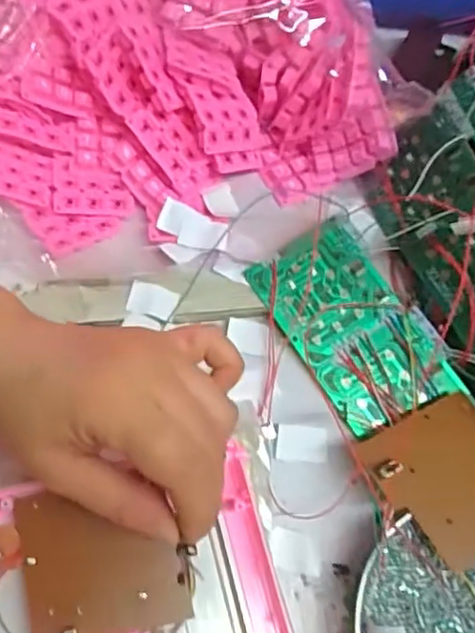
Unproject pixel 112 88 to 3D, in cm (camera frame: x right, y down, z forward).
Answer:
(-7.9, -14.2, 35.5)

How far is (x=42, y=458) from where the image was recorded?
0.764 ft

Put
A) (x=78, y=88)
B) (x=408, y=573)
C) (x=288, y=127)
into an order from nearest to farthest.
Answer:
(x=408, y=573) < (x=78, y=88) < (x=288, y=127)

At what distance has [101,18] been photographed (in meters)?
0.350

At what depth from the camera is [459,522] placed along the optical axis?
326 mm

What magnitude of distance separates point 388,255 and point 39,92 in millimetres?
244

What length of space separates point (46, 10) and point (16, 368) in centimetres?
22.9

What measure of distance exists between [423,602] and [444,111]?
26.8 cm

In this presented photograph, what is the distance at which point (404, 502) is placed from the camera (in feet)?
1.073

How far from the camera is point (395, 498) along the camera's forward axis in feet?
1.075

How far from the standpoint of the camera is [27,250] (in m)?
0.343

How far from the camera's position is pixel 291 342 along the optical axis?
1.210 ft

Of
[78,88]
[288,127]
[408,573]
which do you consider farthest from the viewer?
[288,127]

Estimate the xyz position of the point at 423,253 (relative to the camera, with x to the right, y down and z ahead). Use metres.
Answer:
(0.105, -0.038, 0.370)

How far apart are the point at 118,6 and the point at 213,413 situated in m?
0.262

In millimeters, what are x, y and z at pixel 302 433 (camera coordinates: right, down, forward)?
(34, 67, 356)

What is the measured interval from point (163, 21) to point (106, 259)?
159 mm

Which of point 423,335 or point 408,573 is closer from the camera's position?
point 408,573

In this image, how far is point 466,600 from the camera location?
0.326 metres

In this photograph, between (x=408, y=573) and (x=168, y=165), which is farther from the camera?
(x=168, y=165)

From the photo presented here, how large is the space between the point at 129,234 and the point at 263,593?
21.6 cm

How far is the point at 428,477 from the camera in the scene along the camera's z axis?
0.332 metres
